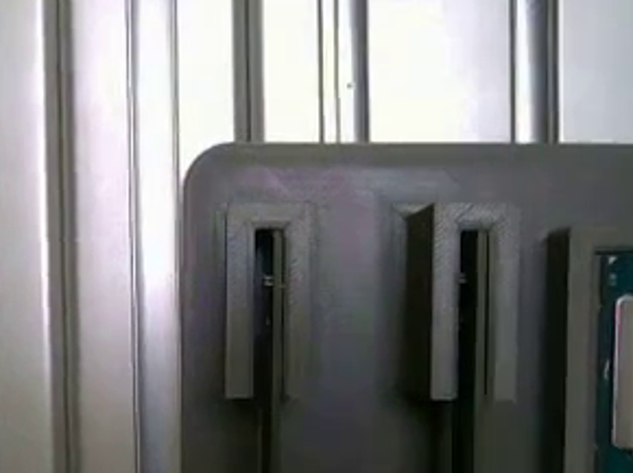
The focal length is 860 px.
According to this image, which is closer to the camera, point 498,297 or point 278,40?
point 498,297

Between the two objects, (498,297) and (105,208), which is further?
(105,208)

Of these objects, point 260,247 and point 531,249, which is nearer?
point 260,247

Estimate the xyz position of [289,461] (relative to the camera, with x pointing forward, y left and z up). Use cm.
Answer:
(17.1, 0.5, -4.6)

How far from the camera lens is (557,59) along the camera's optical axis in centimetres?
19.3

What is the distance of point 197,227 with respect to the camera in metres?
0.18

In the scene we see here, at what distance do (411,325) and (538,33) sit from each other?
0.07 meters

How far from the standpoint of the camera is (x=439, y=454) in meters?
0.17

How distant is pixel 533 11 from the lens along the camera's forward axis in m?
0.20

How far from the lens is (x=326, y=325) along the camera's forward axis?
17.5 cm

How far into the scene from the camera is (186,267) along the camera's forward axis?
0.581 ft

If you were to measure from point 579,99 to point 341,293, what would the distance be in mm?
65

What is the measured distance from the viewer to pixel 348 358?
17.4cm

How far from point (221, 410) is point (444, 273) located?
54 millimetres

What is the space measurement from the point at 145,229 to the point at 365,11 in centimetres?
6.5

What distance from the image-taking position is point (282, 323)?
0.15m

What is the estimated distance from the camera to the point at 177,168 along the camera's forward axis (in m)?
0.18

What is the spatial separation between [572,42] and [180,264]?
94 mm

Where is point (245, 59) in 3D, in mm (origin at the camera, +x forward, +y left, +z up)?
(188, 15, 37)

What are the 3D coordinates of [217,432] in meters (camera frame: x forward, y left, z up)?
(0.173, 0.020, -0.040)

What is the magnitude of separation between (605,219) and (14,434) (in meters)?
0.13
